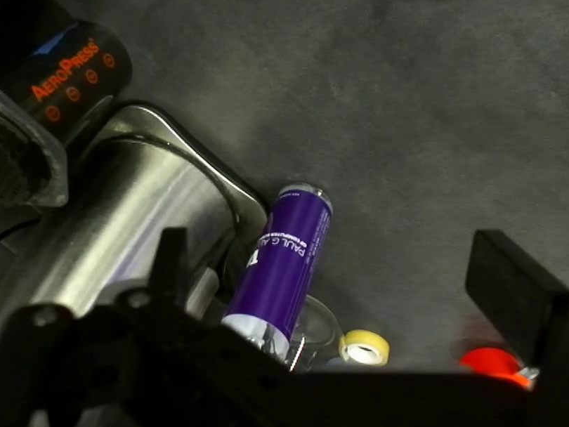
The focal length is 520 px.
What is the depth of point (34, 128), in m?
0.31
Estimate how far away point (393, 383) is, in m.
0.09
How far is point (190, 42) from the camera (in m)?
0.37
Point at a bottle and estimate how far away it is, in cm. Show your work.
Location: (284, 255)
Opposite edges: (249, 259), (311, 278)
Apparent span = √((311 - 249)² + (278 - 259)²) = 65 px
True span ≈ 4.6 cm
Distance from the camera = focal length · true span / apparent span = 520 · 4.6 / 65 = 36.8 cm
